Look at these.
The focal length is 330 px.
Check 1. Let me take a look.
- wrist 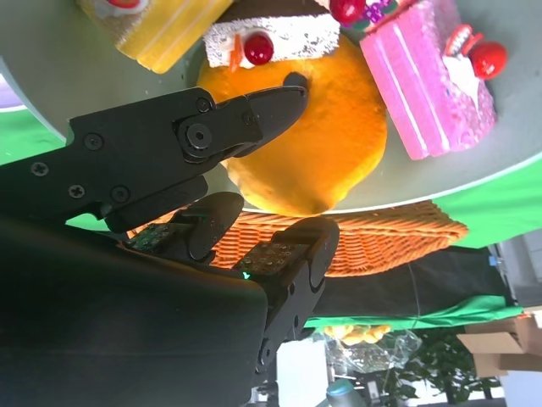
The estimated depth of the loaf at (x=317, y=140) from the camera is 166 millimetres.
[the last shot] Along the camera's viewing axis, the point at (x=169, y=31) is 120 millimetres out.
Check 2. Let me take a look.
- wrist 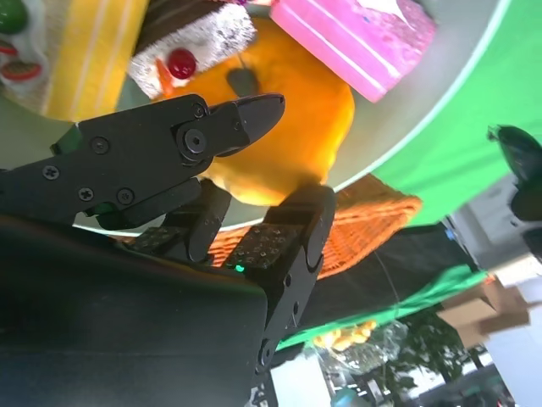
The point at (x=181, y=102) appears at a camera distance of 110 millimetres.
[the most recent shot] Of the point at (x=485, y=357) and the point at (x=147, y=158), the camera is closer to the point at (x=147, y=158).
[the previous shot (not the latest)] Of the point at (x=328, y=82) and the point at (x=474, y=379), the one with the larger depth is the point at (x=474, y=379).
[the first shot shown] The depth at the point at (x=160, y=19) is 115 millimetres.
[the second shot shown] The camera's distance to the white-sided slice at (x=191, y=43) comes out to 148 millimetres.
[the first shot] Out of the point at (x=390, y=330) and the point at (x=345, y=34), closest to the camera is the point at (x=345, y=34).
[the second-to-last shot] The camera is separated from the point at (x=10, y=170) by 60 millimetres.
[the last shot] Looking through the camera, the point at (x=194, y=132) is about 112 millimetres away.
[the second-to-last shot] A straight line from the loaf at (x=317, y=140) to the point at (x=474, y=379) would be 4758 millimetres long.
